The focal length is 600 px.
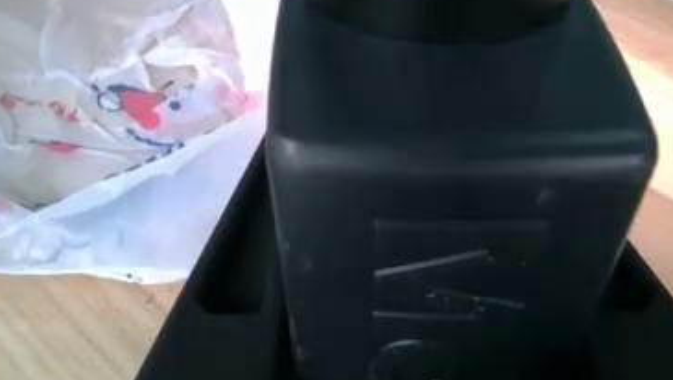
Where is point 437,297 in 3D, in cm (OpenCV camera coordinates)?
(1.1, 1.1, 6.5)

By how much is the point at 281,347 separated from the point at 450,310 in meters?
0.023

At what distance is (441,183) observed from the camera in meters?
0.054

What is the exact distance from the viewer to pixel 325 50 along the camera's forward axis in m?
0.060

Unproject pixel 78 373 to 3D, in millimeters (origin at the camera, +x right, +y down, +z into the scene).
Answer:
(-100, 71, 243)

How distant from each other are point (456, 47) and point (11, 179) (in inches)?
11.83

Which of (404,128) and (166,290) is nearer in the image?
(404,128)

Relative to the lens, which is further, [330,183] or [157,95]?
[157,95]

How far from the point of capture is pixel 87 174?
322mm

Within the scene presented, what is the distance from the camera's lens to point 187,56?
432 millimetres

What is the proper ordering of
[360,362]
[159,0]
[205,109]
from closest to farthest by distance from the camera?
[360,362], [205,109], [159,0]

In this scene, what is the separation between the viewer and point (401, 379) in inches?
2.97

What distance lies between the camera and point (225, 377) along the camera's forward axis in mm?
72

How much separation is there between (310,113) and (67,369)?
228 mm

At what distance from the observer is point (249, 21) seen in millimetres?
378

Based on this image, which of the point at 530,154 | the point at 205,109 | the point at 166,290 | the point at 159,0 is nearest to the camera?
the point at 530,154

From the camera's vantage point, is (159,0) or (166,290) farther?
(159,0)

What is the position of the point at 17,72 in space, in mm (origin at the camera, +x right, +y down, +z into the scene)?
(-194, -72, 373)

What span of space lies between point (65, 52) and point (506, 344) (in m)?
0.405

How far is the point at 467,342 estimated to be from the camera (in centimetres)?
7.0

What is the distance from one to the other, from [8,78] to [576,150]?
0.388m

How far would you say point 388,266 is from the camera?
0.062 meters

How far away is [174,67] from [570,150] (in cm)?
39.7
